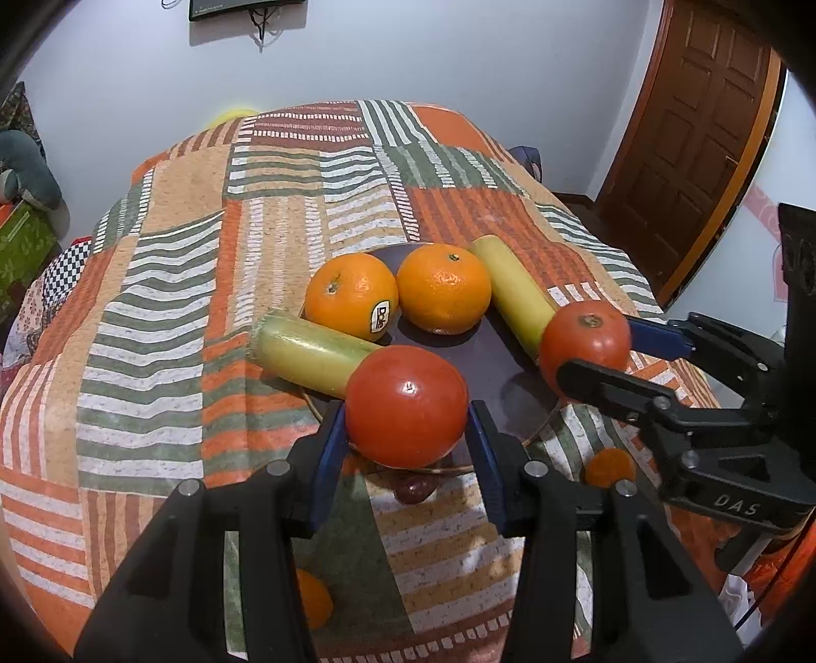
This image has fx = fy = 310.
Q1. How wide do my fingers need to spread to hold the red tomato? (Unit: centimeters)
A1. 4.3 centimetres.

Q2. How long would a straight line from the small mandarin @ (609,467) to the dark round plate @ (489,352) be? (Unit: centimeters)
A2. 11.9 centimetres.

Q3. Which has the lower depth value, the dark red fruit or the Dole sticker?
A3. The dark red fruit.

